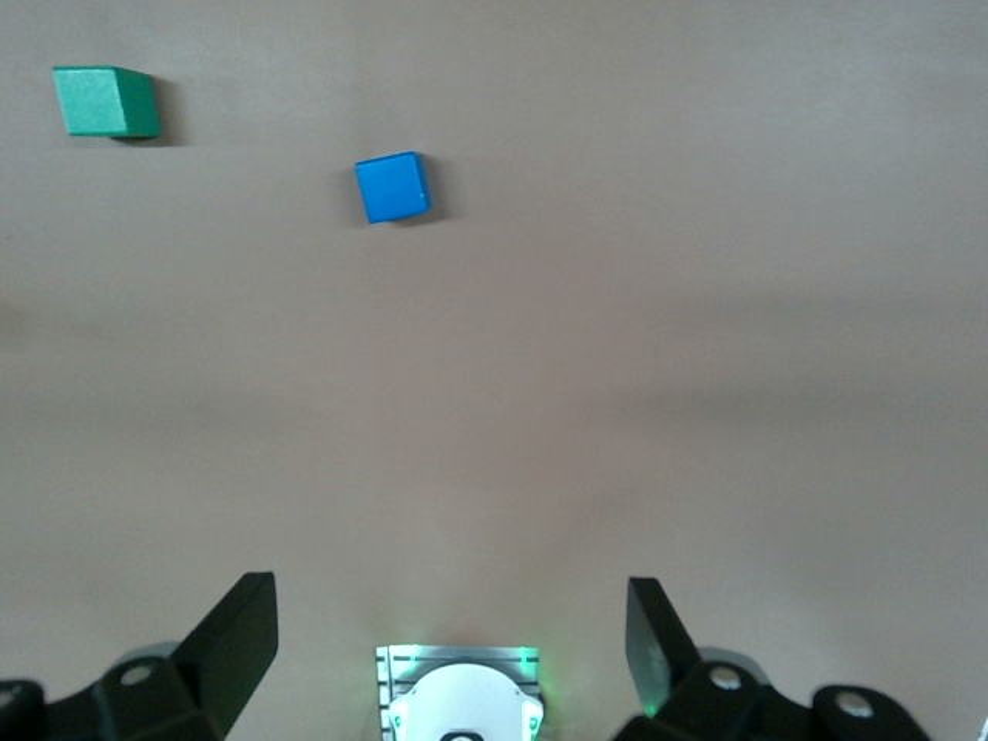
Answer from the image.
| estimated width of the blue cube at (392, 181) (inches) | 2.1 |
